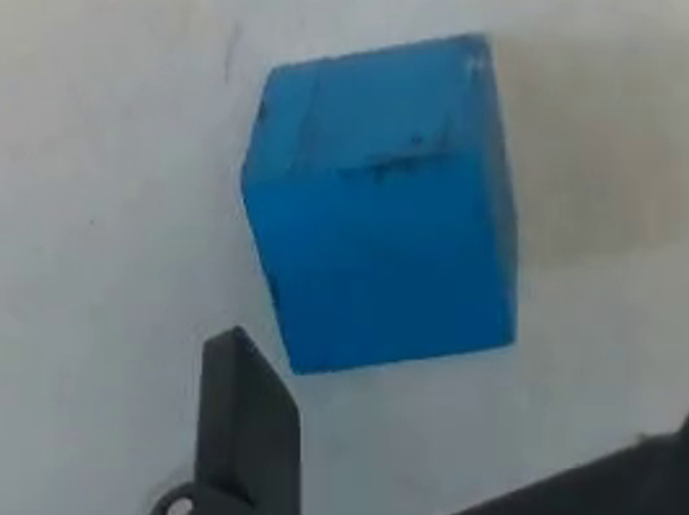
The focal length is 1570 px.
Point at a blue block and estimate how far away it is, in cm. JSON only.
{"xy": [384, 195], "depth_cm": 31.0}
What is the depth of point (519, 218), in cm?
36.7
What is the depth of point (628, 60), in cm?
34.0
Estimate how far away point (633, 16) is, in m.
0.333
